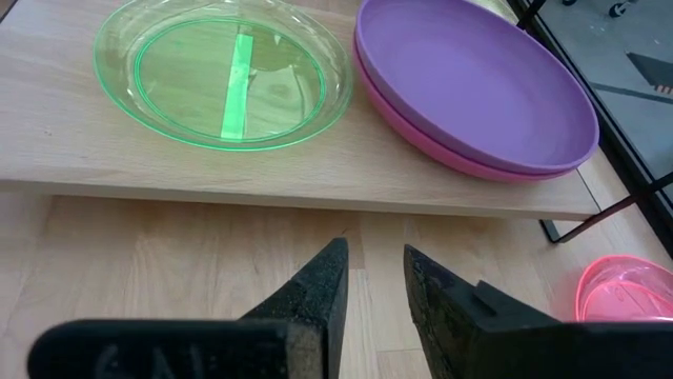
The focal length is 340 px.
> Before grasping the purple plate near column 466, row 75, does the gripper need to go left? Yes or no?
no
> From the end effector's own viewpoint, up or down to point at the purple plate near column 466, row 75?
up
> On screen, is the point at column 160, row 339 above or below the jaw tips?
below
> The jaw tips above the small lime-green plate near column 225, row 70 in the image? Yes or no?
no
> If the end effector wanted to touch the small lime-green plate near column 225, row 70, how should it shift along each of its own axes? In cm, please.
left 8.6 centimetres, up 5.1 centimetres, forward 14.5 centimetres
